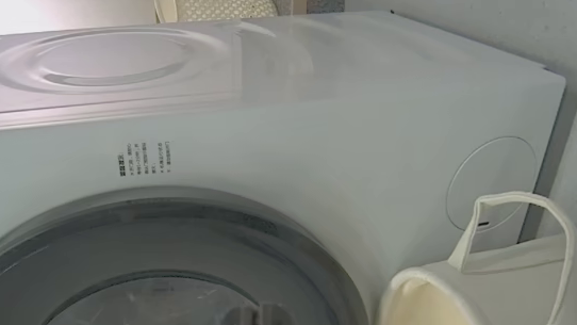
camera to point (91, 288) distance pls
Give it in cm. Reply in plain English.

Looking through the camera, point (91, 288) is about 48.0 cm away.

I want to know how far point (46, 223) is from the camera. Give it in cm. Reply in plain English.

Looking through the camera, point (46, 223) is about 43.6 cm away.

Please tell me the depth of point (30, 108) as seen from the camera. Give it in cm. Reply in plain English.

The distance from the camera to point (30, 108) is 47.5 cm.

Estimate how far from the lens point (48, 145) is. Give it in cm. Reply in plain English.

Judging by eye, point (48, 145) is 43.5 cm from the camera.

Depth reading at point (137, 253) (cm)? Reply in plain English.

Point (137, 253) sits 46.9 cm from the camera.

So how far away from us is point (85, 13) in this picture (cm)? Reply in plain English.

The distance from the camera to point (85, 13) is 126.1 cm.

